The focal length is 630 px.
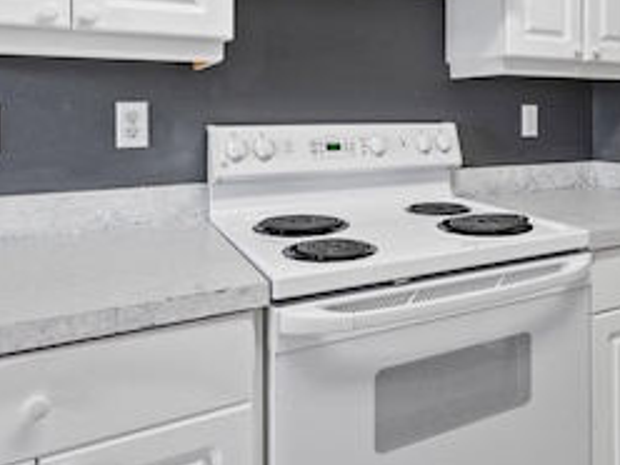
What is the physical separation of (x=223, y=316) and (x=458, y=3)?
136 cm

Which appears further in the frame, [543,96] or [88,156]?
[543,96]

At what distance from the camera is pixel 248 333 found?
1.18 meters

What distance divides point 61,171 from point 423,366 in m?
0.99

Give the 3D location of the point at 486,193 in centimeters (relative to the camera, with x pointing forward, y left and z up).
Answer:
(214, -63, 14)

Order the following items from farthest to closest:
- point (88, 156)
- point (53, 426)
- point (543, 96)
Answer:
point (543, 96) → point (88, 156) → point (53, 426)

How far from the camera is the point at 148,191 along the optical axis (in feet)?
5.65

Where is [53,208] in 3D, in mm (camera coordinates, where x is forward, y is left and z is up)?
(1645, 595, 78)

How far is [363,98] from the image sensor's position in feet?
6.39

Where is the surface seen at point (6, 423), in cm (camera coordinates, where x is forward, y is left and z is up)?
(106, 42, -26)

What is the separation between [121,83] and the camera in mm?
1676

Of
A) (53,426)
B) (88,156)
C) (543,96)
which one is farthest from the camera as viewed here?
(543,96)

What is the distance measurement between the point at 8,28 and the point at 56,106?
29cm

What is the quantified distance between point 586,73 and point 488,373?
1110 millimetres

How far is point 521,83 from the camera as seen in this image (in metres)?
2.17

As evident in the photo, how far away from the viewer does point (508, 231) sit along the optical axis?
4.76 feet

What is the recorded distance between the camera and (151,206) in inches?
68.0

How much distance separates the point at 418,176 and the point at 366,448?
36.5 inches

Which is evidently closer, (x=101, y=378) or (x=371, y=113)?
(x=101, y=378)

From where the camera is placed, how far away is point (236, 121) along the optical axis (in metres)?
1.81

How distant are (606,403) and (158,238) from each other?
3.90ft

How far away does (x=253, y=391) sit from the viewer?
121 centimetres

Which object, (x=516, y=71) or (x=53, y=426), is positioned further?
(x=516, y=71)
